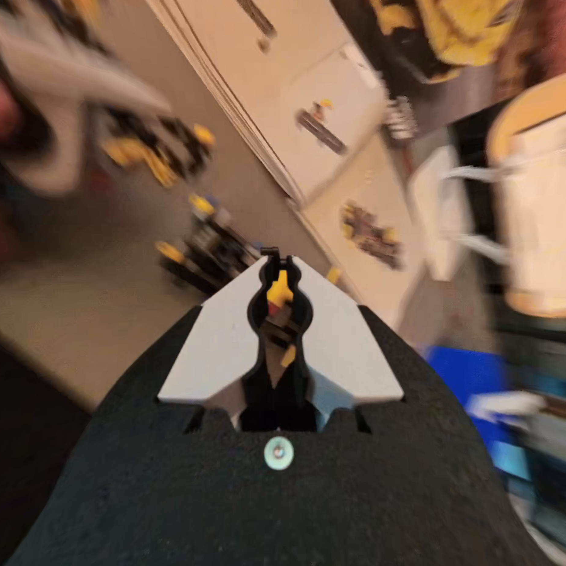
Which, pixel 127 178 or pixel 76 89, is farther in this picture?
pixel 127 178

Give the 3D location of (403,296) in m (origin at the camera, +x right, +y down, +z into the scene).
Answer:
(0.208, 0.023, 0.424)

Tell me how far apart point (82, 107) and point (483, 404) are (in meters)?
0.540

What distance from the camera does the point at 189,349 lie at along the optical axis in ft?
0.254

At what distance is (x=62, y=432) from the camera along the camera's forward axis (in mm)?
165

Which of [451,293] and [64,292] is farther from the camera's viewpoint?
[451,293]

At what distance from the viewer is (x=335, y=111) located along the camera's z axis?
286mm

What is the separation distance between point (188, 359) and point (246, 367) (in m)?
0.018

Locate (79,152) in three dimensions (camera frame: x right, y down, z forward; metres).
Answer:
(-0.097, -0.062, 0.117)

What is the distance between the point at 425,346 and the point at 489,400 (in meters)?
0.132

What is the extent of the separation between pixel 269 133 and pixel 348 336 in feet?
0.794

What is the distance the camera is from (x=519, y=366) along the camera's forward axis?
3.495 m

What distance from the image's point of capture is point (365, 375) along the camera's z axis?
6.9 cm

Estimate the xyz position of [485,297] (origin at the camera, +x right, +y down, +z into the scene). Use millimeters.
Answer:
(548, 40, 663)

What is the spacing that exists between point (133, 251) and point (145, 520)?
0.652ft

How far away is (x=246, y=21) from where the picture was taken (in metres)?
0.239

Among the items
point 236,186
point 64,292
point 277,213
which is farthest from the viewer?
point 277,213

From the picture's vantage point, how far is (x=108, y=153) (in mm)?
185

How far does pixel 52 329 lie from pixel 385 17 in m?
0.446

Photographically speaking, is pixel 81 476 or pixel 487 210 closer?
pixel 81 476

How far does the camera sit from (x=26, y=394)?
0.507 feet

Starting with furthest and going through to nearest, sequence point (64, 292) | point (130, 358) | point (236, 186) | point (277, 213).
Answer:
1. point (277, 213)
2. point (236, 186)
3. point (130, 358)
4. point (64, 292)

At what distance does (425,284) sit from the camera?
468 mm
